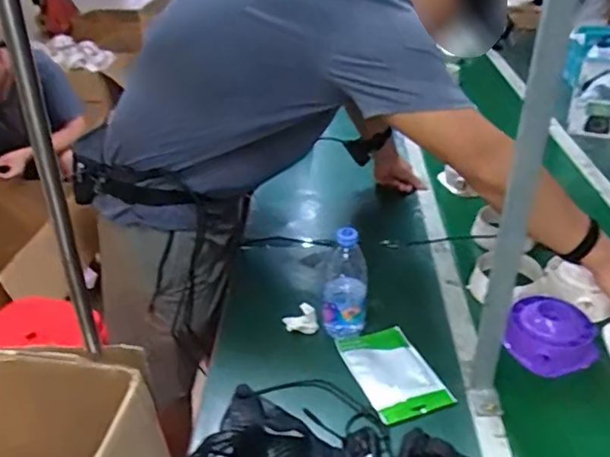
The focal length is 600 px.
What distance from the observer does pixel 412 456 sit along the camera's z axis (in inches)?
29.96

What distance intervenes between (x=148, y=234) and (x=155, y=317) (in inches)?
6.65

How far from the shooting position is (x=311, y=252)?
117.1 cm

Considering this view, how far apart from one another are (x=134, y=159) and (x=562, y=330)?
757 mm

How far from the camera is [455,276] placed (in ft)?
3.730

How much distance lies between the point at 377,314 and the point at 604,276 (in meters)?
0.351

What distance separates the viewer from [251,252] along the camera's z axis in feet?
3.910

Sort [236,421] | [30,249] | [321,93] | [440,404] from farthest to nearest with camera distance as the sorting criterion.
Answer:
1. [30,249]
2. [321,93]
3. [440,404]
4. [236,421]

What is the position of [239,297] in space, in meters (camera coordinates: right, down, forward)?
(-0.125, 0.133, 1.146)

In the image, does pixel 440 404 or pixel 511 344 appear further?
pixel 511 344

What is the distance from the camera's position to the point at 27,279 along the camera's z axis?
149.8cm

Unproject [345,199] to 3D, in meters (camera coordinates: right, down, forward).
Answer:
(0.096, -0.068, 1.422)

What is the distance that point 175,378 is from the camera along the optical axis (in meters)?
1.293

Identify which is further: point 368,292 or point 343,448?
point 368,292

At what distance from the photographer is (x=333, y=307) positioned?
93.2cm

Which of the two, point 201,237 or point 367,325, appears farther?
point 201,237

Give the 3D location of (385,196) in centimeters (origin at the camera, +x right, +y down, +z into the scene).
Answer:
(19.2, -7.6, 142.5)

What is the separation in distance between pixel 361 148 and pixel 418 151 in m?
0.236

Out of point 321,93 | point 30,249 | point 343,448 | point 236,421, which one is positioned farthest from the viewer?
point 30,249

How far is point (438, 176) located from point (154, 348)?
2.496 ft

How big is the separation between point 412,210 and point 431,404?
21.02 inches

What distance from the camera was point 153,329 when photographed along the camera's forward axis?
1.166m

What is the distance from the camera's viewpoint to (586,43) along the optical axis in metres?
1.817
